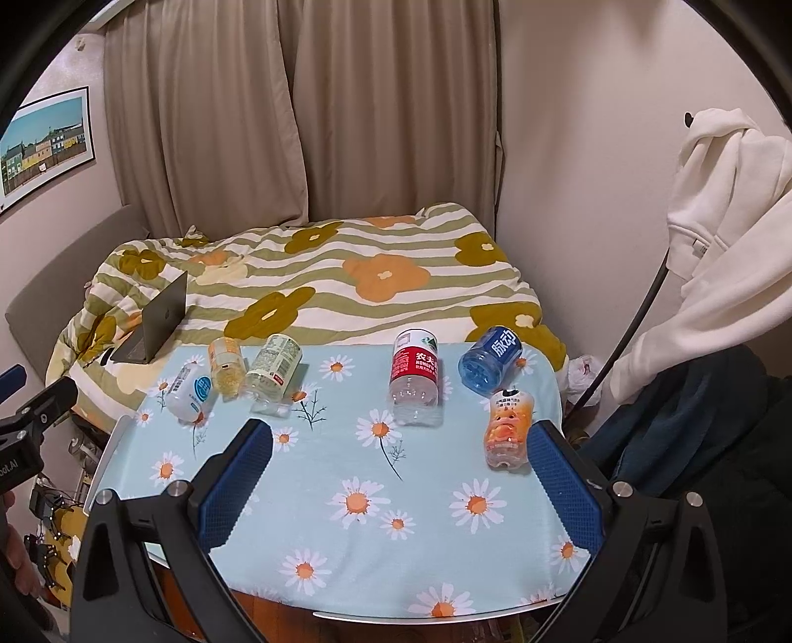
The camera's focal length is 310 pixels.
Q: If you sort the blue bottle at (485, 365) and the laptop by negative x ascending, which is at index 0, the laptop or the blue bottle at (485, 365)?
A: The blue bottle.
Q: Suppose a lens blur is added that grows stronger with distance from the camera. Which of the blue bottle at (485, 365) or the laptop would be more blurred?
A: The laptop.
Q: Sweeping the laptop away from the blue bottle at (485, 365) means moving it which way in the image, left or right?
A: Left.
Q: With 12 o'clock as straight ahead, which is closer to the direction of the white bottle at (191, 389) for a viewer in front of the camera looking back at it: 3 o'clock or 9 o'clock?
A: 3 o'clock.
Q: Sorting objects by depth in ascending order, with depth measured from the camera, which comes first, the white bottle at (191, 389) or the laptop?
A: The white bottle.
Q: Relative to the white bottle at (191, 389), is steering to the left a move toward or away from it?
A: Toward.
